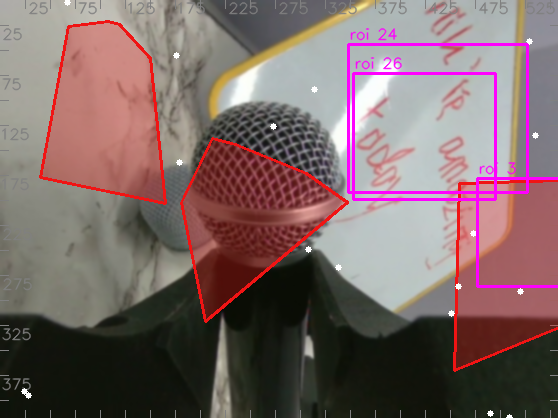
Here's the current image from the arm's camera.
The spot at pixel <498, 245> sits 450 mm from the camera.
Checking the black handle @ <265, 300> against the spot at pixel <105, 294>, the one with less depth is the black handle @ <265, 300>.
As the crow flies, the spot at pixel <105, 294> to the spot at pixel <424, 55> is 282 mm.
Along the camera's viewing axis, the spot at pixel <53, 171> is 150 mm out.
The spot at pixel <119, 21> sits 187 mm from the camera.
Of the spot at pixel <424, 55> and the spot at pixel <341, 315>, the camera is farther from the spot at pixel <424, 55>.
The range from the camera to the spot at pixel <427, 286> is 432 mm.
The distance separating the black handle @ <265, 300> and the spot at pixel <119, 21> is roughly 174 mm.
